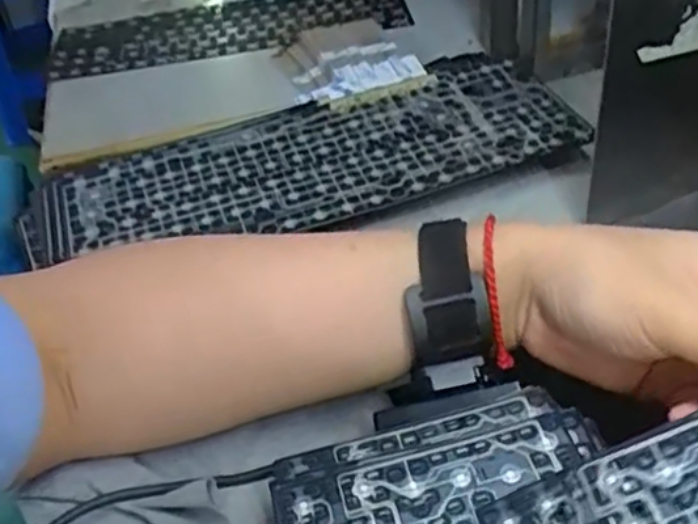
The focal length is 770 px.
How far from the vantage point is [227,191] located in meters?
0.502

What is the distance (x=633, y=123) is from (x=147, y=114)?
504 mm

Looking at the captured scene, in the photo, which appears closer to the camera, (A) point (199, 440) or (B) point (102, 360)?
(B) point (102, 360)

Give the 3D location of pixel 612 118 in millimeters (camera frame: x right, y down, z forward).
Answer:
(149, -81, 434)

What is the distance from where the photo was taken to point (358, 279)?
338mm

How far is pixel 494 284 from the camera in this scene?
0.329m

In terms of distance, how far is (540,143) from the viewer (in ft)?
1.699

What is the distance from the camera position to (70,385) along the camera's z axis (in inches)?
13.22

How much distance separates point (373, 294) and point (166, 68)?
449 millimetres

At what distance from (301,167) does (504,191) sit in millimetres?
138

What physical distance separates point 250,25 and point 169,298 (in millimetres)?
487

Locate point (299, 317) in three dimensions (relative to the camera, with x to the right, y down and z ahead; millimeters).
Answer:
(-22, 24, 337)

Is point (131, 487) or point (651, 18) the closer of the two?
point (131, 487)

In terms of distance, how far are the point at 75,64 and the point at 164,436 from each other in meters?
0.448

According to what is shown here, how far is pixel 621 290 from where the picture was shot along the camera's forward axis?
0.978 feet

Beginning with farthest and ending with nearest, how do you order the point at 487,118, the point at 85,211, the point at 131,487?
the point at 487,118
the point at 85,211
the point at 131,487

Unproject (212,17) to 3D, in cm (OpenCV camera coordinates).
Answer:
(-13.4, -24.0, 76.1)

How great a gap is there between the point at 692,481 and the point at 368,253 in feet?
0.511

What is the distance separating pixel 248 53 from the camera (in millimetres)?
706

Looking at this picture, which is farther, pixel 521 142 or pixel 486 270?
pixel 521 142

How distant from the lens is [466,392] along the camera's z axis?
1.131 ft

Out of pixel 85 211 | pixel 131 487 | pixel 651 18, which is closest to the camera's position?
pixel 131 487

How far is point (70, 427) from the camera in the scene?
1.128ft
